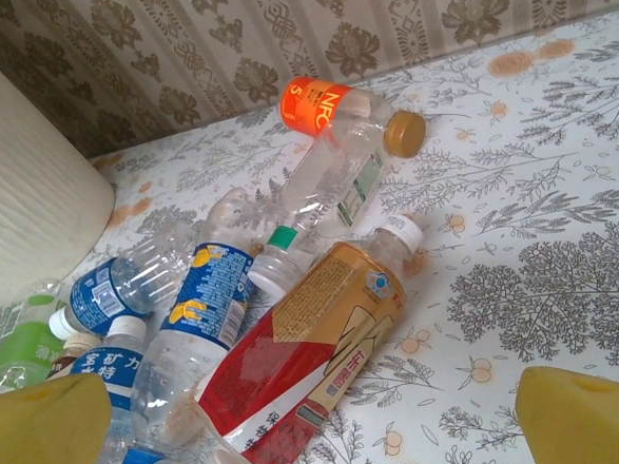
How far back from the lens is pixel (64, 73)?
24 inches

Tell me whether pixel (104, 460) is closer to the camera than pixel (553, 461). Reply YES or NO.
NO

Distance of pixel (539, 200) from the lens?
12 inches

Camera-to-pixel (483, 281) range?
11 inches

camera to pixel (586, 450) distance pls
3 inches

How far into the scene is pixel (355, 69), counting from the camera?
21 inches

